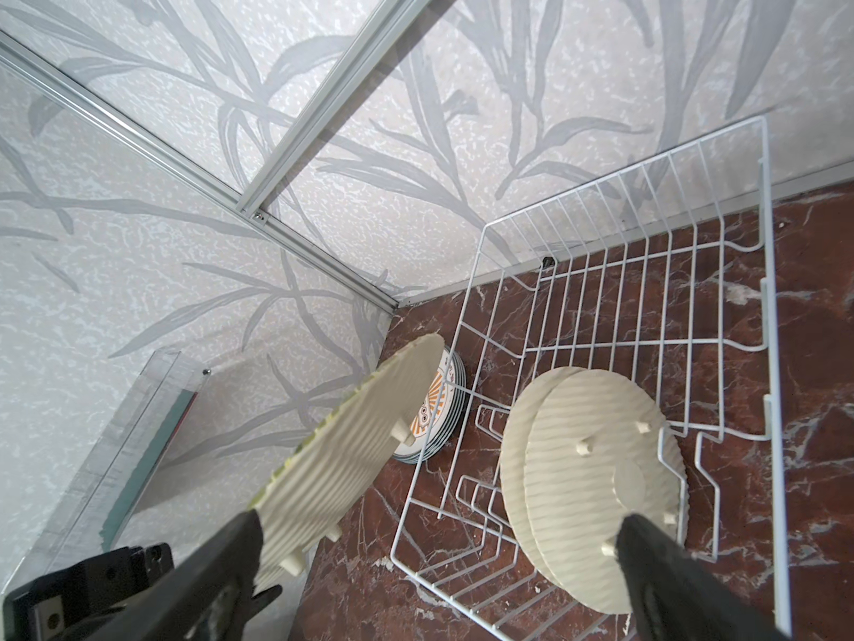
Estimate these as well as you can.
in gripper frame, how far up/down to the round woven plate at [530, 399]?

Down 10.8 centimetres.

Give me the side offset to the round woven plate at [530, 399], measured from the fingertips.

Right 8.1 centimetres.

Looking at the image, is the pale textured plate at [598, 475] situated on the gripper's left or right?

Right.

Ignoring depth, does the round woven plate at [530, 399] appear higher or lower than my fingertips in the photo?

Higher.

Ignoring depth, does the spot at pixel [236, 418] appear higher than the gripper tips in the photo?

Yes.

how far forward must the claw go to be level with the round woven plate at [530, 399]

19.2 centimetres.

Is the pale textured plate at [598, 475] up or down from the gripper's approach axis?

Down.

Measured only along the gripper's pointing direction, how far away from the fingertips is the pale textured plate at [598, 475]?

14.4 centimetres.

